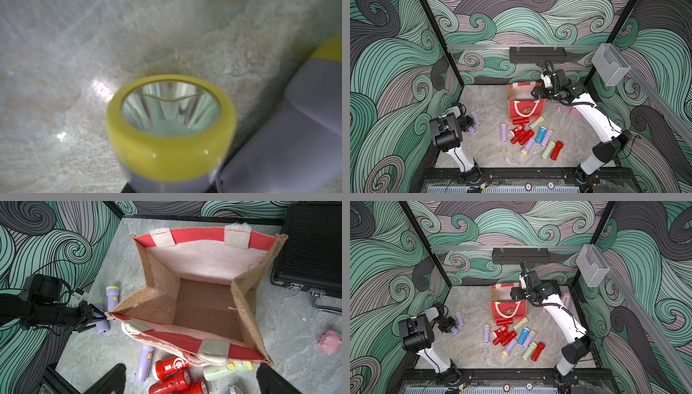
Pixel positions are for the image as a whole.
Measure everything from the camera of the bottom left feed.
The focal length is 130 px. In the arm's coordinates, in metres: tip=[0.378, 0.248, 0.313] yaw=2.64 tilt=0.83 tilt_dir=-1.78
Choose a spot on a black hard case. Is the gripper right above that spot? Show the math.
Black hard case: pixel (327, 246)
Where the gripper would land: (207, 360)
Error right in the image ~ 0.260 m
Error up in the image ~ 0.218 m
Image right, in the arm's axes = (cos(yaw), sin(yaw)) = (cos(2.64), sin(2.64)) = (-0.877, 0.481)
Image up, in the arm's axes = (-sin(yaw), cos(yaw)) = (-0.481, -0.877)
Move = error right * image right + error up * image up = 0.260 * (-0.877, 0.481) + 0.218 * (-0.481, -0.877) = (-0.333, -0.066) m
Target = tip + move = (0.378, 0.248) + (-0.333, -0.066) = (0.045, 0.182) m
Length of the move = sqrt((-0.333)**2 + (-0.066)**2) = 0.339 m
Lined up (within 0.02 m)? 0.339 >= 0.02, so no
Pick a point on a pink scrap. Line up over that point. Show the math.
Pink scrap: pixel (330, 341)
Where the gripper would land: (207, 360)
Error right in the image ~ 0.234 m
Error up in the image ~ 0.023 m
Image right, in the arm's axes = (cos(yaw), sin(yaw)) = (cos(2.64), sin(2.64)) = (-0.877, 0.481)
Image up, in the arm's axes = (-sin(yaw), cos(yaw)) = (-0.481, -0.877)
Move = error right * image right + error up * image up = 0.234 * (-0.877, 0.481) + 0.023 * (-0.481, -0.877) = (-0.216, 0.092) m
Target = tip + move = (0.378, 0.248) + (-0.216, 0.092) = (0.162, 0.340) m
Length of the move = sqrt((-0.216)**2 + 0.092**2) = 0.235 m
Lined up to begin with (within 0.02 m)? 0.235 >= 0.02, so no
